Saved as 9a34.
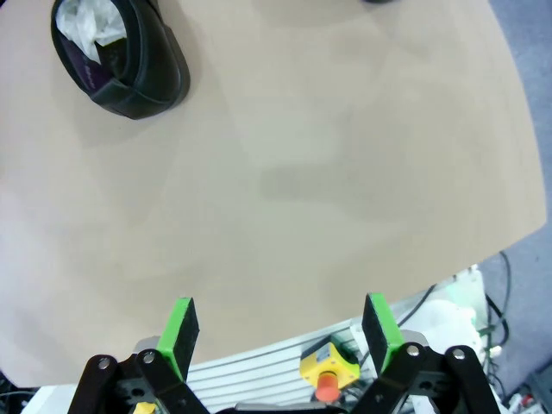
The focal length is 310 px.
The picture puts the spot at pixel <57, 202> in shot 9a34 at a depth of 32.6 centimetres.
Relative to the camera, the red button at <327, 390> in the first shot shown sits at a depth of 43.3 centimetres.
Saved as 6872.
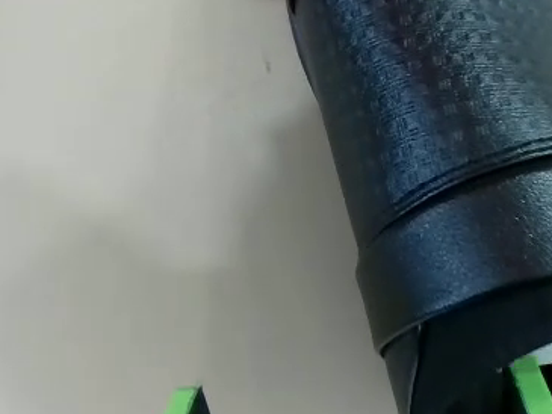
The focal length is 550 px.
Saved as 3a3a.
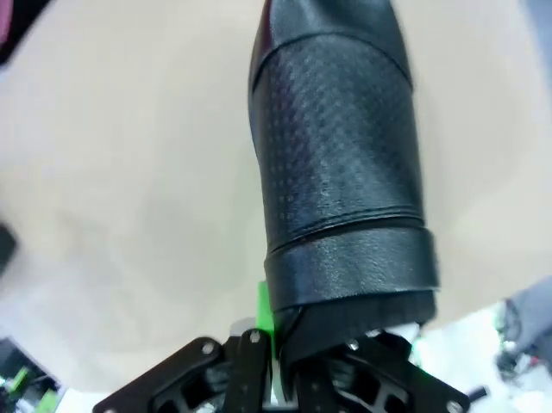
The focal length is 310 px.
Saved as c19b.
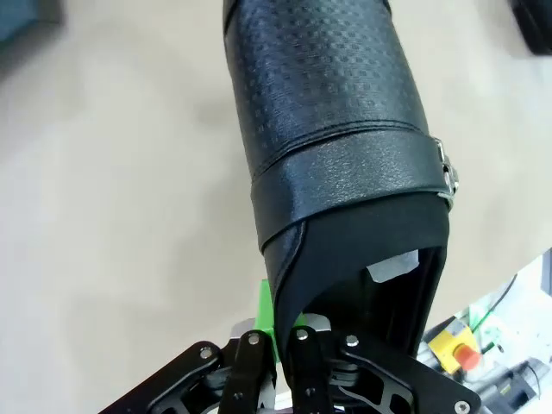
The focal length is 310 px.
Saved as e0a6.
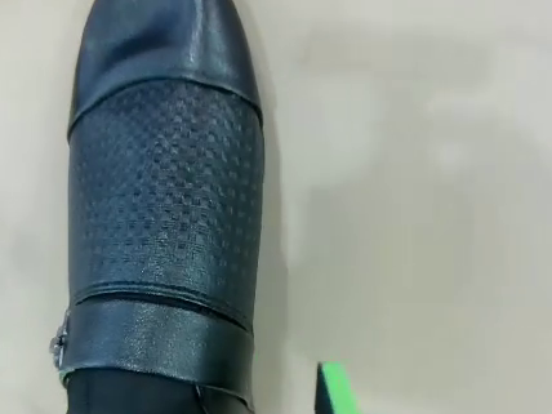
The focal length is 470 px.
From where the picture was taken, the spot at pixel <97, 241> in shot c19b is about 23.9 centimetres away.
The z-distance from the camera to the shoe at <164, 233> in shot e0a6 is 14.5 centimetres.
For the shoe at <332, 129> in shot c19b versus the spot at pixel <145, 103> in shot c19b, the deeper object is the spot at pixel <145, 103> in shot c19b.
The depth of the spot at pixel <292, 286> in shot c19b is 9.3 centimetres.
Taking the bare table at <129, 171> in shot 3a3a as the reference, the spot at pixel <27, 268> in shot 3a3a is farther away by 11.1 centimetres.
